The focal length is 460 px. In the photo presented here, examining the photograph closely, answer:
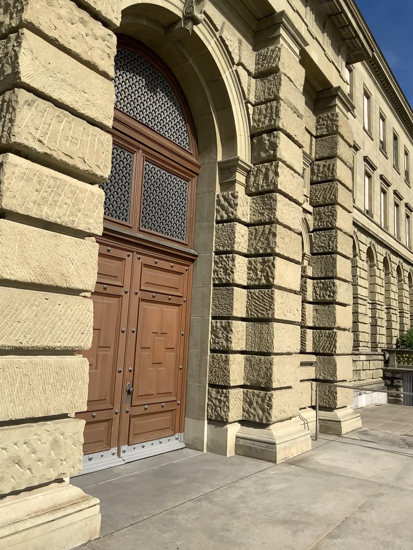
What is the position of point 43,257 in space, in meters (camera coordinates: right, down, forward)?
(-1.29, -0.09, 3.62)

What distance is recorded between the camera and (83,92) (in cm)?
398

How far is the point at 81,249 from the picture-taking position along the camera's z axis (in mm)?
3949

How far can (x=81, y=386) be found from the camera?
388 cm

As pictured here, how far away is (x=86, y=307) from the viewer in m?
3.97

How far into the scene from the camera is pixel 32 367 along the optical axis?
138 inches

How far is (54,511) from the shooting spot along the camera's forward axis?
3512 millimetres

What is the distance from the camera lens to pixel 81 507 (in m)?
3.66

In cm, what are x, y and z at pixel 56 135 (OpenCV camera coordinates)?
(-122, -109, 372)

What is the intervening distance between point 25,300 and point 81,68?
6.81 feet

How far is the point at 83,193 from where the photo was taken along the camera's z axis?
3945mm

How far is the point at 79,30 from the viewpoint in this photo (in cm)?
405

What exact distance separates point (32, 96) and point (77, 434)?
8.97ft

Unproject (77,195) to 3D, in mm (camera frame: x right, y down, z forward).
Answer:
(-1091, -627, 3900)
